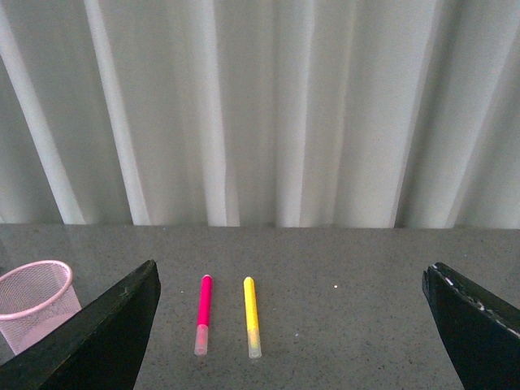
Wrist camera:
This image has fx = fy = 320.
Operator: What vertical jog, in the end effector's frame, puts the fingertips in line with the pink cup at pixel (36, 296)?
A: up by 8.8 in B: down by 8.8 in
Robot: B: down by 8.8 in
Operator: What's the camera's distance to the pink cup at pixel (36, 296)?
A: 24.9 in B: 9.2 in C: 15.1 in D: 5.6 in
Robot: C: 15.1 in
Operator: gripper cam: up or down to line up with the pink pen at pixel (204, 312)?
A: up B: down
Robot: B: down
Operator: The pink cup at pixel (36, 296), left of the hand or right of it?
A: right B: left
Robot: B: left
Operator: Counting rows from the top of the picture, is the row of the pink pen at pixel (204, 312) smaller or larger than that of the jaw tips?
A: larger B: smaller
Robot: A: larger
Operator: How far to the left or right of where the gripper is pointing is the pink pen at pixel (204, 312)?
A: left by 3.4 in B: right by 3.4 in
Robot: A: left by 3.4 in
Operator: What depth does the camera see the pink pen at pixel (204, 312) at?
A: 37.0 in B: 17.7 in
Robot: B: 17.7 in
